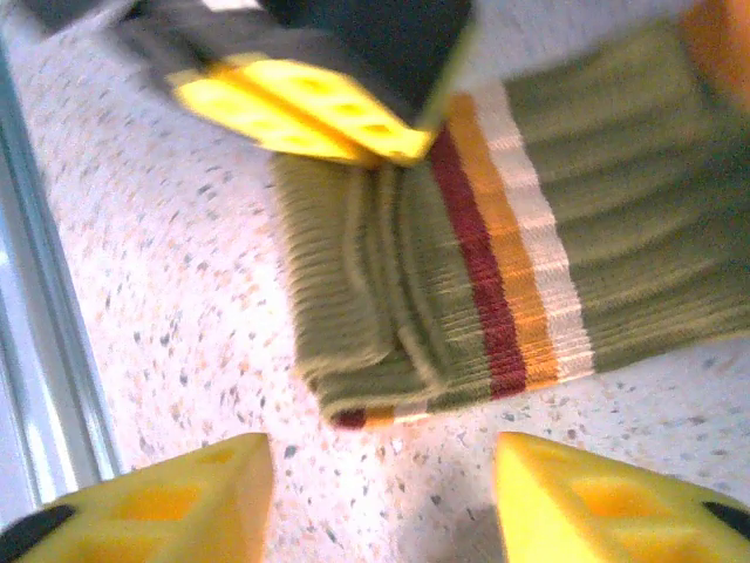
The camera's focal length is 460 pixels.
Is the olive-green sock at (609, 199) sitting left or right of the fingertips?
Right
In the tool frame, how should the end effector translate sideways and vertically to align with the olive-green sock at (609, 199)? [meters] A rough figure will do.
Right: 0.06 m; up: 0.04 m
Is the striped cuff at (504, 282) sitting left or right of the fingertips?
Right
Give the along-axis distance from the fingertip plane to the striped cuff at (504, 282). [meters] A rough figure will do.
0.05 m
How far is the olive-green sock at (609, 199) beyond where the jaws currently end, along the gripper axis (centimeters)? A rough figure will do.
6 cm
